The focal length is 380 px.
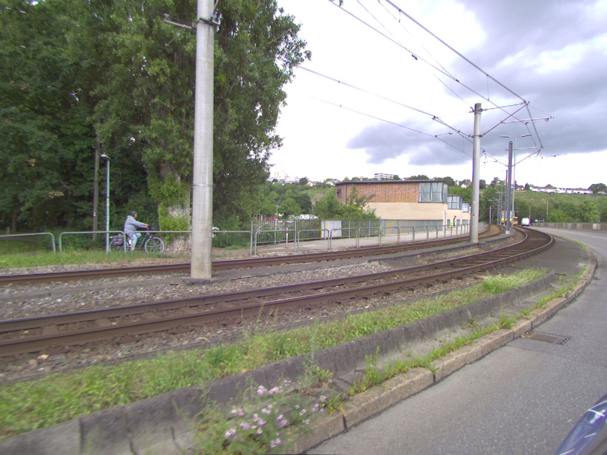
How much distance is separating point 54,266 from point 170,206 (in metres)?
5.76

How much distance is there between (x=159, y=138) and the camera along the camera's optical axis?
14874 millimetres

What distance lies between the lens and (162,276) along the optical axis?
318 inches

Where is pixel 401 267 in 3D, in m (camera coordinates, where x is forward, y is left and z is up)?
(11.48, -2.97, -1.18)

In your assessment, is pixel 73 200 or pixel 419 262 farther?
pixel 73 200

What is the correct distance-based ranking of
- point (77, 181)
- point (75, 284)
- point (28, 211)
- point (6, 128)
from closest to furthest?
point (75, 284) → point (6, 128) → point (28, 211) → point (77, 181)

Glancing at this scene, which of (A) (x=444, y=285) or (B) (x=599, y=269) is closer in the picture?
(A) (x=444, y=285)

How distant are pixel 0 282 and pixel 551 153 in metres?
32.0

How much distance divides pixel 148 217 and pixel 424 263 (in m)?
12.3

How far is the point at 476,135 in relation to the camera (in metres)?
19.1

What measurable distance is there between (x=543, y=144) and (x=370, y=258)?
916 inches

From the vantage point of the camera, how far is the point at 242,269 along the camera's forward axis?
31.8ft

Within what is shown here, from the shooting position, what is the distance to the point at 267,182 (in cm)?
2642

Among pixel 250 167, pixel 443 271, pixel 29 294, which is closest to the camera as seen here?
pixel 29 294

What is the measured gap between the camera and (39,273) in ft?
29.0

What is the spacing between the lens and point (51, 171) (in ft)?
53.5

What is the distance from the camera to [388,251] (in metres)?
15.2

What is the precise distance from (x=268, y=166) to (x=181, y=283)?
57.7 ft

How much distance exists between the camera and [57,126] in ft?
61.6

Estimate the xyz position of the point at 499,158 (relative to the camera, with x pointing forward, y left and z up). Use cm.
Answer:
(2936, -1517, 514)

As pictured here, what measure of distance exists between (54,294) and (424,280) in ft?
23.0

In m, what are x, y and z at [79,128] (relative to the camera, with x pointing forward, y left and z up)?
(17.11, 10.28, 4.38)
